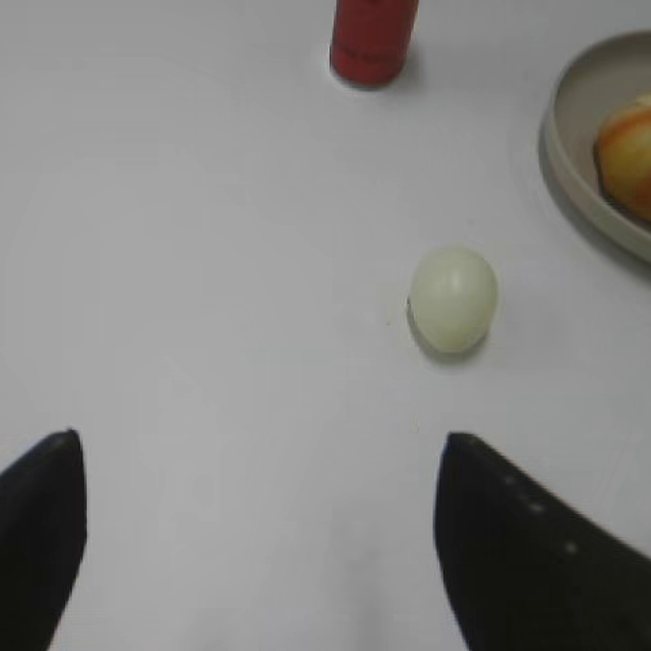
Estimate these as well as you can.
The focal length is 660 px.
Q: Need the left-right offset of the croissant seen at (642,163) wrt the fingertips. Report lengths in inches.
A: About 9 in right, I think.
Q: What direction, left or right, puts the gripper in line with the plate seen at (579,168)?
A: Right, no doubt.
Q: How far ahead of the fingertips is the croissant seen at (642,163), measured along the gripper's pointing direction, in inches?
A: 12 in ahead.
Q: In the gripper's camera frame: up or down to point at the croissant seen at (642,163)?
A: Move up in the image.
